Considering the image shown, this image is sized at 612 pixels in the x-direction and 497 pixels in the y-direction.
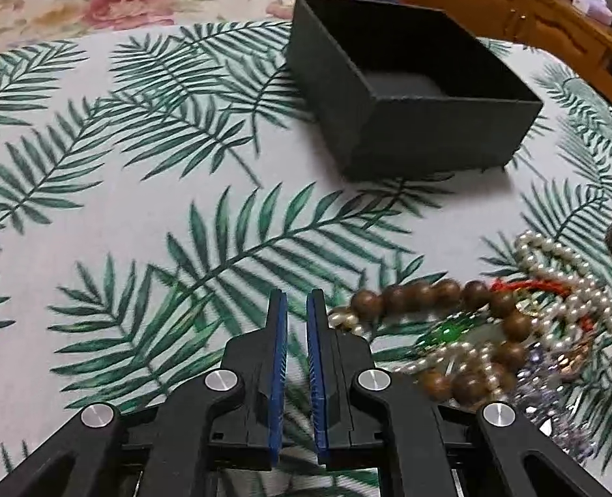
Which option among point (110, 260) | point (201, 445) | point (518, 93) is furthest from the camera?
point (518, 93)

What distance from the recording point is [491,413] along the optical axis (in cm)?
7.0

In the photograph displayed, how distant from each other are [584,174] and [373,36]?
0.21 metres

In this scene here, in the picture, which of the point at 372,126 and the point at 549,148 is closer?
the point at 372,126

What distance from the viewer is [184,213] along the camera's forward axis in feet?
0.60

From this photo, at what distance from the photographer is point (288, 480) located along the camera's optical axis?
127mm

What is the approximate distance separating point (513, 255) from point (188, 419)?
195 millimetres

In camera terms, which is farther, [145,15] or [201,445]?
[145,15]

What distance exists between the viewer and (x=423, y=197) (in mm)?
220

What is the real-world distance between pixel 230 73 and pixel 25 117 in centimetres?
14.6

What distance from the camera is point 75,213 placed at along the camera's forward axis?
17.2cm

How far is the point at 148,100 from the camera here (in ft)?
0.75

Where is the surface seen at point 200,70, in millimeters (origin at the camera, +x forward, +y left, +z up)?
(256, 75, 125)

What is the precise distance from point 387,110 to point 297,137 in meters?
0.07

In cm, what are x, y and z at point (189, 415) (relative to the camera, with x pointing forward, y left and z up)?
(7.2, 2.3, -3.4)

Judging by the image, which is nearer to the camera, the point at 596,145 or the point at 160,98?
the point at 160,98

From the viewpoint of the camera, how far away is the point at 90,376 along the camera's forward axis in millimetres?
133

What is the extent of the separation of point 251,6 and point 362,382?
1.15 metres

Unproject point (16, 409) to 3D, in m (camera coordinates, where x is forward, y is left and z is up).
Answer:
(0.116, 0.110, -0.066)

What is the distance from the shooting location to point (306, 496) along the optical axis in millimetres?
124

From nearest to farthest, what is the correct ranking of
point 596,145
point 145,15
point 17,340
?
1. point 17,340
2. point 596,145
3. point 145,15

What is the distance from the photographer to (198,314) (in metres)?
0.16

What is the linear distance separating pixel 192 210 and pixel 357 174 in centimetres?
8.8
